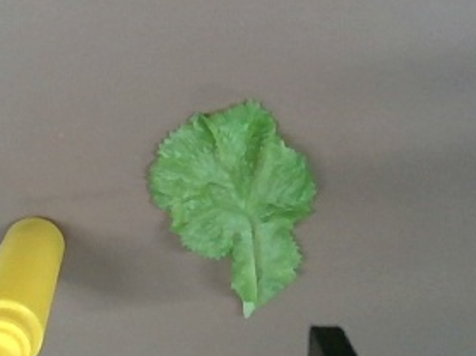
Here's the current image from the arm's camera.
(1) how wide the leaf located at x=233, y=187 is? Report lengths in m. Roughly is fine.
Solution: 0.11 m
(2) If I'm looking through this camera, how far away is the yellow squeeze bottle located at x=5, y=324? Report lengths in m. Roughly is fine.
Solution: 0.38 m
